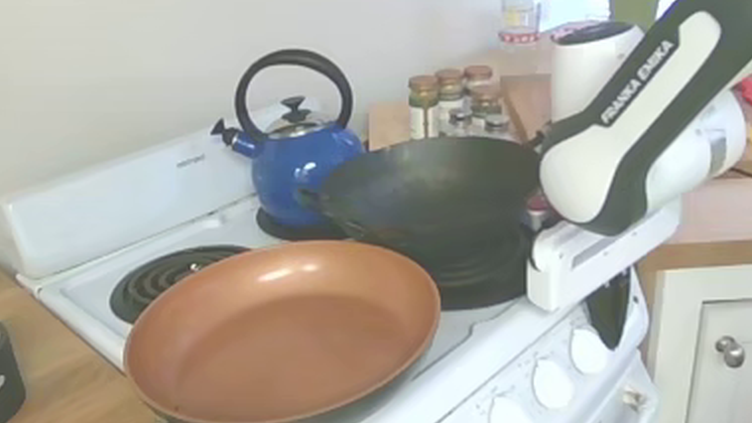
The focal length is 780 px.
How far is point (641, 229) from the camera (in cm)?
78.5
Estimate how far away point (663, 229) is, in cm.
80.7
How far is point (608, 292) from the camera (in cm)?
79.2
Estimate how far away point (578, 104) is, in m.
0.687
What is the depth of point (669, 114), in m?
0.516
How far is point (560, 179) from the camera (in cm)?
60.2
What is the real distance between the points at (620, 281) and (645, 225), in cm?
6.3
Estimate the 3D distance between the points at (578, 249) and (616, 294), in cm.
10.4
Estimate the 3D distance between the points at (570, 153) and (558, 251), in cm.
15.7
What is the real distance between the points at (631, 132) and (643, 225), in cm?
27.3
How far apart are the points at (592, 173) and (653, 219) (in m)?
0.255
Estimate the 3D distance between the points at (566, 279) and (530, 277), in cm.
3.3
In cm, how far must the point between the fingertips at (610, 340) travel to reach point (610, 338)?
1.8
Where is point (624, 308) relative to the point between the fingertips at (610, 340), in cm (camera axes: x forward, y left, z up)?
-2.1, -0.8, 3.8
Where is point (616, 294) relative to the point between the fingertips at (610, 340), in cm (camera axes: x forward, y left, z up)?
-3.6, 0.6, 5.5
